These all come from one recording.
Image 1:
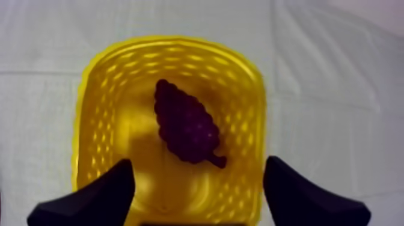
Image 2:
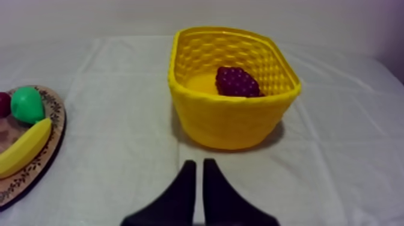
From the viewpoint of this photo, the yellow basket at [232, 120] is 280 mm away.
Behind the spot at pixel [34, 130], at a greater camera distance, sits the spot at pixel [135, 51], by 252 mm.
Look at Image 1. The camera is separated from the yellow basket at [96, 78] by 199 mm.
